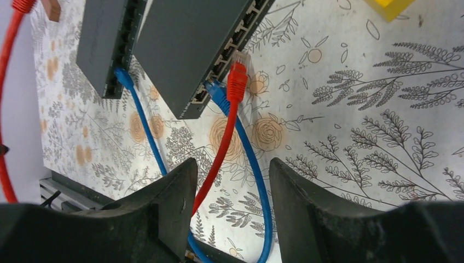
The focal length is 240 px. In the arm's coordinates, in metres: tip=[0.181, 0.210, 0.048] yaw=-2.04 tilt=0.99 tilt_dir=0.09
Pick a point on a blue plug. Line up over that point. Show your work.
Blue plug: pixel (217, 92)
Going straight down, the gripper lands at: (269, 154)
Error right in the image ≈ -0.038 m
Error up in the image ≈ 0.048 m
Image right, in the arm's axes = (cos(yaw), sin(yaw)) = (cos(-2.04), sin(-2.04)) = (-0.452, -0.892)
Image up, in the arm's axes = (-sin(yaw), cos(yaw)) = (0.892, -0.452)
Move = error right * image right + error up * image up = -0.038 * (-0.452, -0.892) + 0.048 * (0.892, -0.452) = (0.060, 0.012) m
Goal = tip + move = (0.181, 0.210) + (0.060, 0.012) = (0.241, 0.222) m
Length of the move = sqrt(0.060^2 + 0.012^2) = 0.061 m
Already lined up (within 0.02 m)? 0.061 >= 0.02, so no
